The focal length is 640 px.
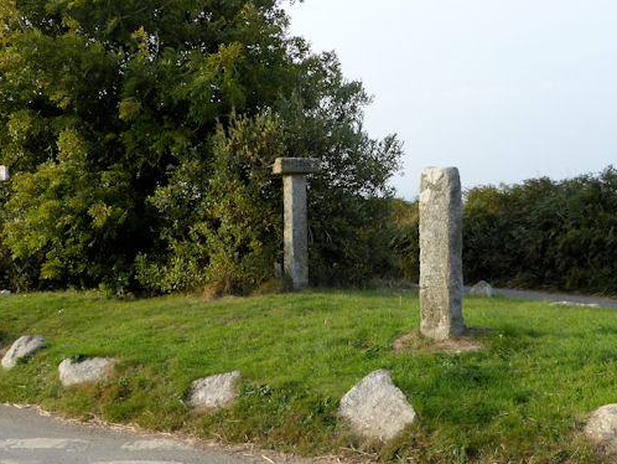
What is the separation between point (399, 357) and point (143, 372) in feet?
9.54

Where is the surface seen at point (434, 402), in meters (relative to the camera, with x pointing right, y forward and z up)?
(1.06, 5.33, -1.44)

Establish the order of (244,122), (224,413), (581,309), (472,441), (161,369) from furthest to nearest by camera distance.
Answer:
(244,122), (581,309), (161,369), (224,413), (472,441)

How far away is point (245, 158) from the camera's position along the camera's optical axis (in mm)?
13069

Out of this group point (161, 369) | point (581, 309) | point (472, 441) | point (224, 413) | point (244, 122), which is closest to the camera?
point (472, 441)

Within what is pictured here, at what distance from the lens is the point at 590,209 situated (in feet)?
52.4

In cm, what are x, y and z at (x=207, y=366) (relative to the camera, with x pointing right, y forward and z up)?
(-110, 721, -149)

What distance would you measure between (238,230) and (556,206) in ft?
29.8

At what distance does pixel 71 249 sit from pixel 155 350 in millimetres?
6753

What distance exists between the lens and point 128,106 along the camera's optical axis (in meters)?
13.2

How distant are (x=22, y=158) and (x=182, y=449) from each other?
11.6m

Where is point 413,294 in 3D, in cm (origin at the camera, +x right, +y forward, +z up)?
(210, 1271, -125)

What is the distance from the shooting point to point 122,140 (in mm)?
14023

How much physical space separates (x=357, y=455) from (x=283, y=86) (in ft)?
36.0

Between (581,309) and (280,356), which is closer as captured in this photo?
(280,356)

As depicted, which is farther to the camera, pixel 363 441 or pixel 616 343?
pixel 616 343

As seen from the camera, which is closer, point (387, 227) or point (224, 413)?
point (224, 413)

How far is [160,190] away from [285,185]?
2802mm

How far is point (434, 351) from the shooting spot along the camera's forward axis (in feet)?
21.3

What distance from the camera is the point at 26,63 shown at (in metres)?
13.4

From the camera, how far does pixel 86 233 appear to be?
13682mm

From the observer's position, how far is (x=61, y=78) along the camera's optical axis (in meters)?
13.5

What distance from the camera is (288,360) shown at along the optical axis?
7.00 meters
